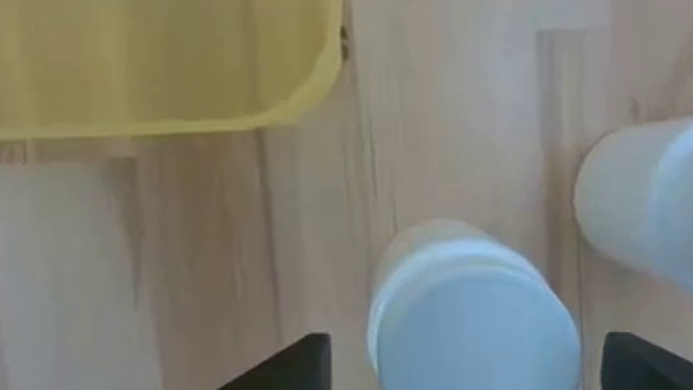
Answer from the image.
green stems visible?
no
